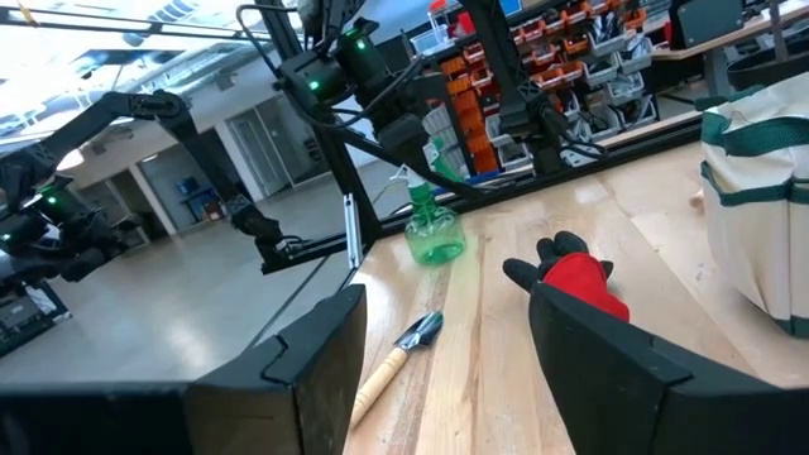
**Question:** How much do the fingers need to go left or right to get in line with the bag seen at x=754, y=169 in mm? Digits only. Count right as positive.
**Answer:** 206

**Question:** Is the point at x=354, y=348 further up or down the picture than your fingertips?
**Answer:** down

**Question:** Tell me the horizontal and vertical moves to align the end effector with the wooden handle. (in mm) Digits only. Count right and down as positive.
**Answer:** [-43, 219]

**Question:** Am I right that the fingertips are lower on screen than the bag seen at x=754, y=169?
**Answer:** yes

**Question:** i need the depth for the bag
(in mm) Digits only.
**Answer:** 253

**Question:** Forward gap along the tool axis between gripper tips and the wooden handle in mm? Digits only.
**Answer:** 208

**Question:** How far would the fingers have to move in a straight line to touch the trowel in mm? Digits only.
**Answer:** 345

